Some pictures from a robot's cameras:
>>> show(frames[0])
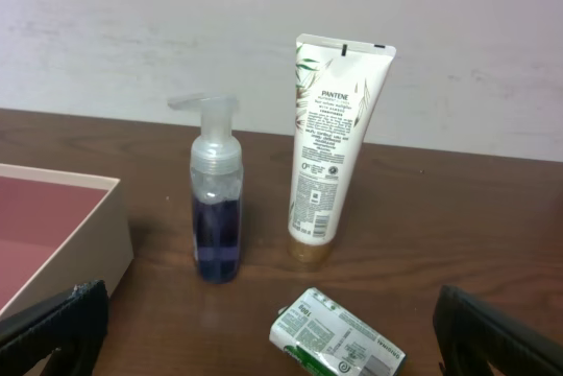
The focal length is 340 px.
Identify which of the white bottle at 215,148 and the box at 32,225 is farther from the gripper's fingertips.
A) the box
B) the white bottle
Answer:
A
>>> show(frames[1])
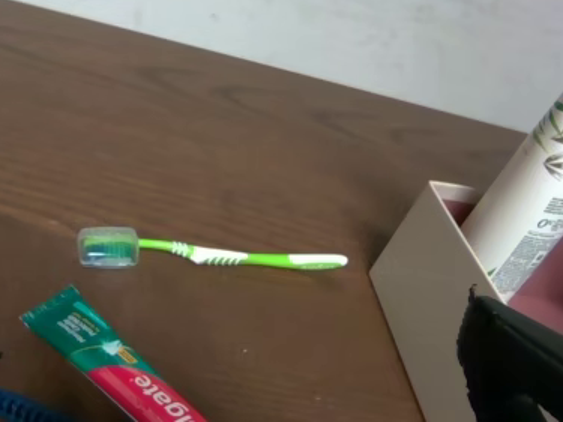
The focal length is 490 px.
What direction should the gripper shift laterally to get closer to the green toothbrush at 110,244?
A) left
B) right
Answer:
A
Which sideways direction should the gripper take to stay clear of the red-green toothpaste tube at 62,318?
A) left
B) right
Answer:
B
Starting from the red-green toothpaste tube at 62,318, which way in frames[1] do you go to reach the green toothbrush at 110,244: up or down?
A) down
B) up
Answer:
B
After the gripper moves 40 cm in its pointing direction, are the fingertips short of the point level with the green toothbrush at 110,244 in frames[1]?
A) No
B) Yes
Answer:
A
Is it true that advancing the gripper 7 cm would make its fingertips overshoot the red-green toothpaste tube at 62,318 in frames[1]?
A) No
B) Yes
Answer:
A
